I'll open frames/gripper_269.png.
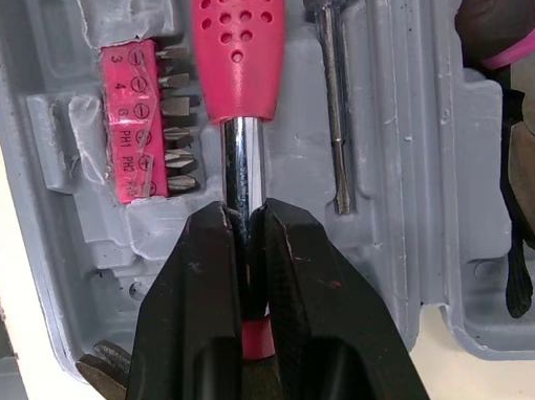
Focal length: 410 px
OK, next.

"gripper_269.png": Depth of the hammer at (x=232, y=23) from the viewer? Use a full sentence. The hammer at (x=232, y=23) appears at a camera distance of 9.2 cm.
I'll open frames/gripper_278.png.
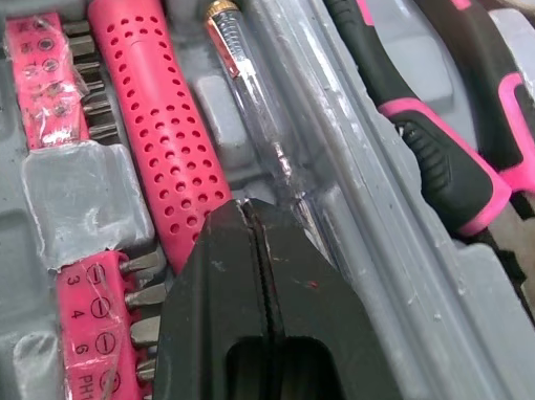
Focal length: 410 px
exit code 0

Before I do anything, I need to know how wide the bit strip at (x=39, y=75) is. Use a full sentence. To fit around the bit strip at (x=39, y=75), the fingers should spread 1.7 cm.
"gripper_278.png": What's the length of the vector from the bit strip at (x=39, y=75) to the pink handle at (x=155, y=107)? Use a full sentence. Measured point to point, the bit strip at (x=39, y=75) and the pink handle at (x=155, y=107) are 3.5 cm apart.
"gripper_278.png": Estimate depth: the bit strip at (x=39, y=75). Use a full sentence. The distance from the camera to the bit strip at (x=39, y=75) comes out to 11.6 cm.
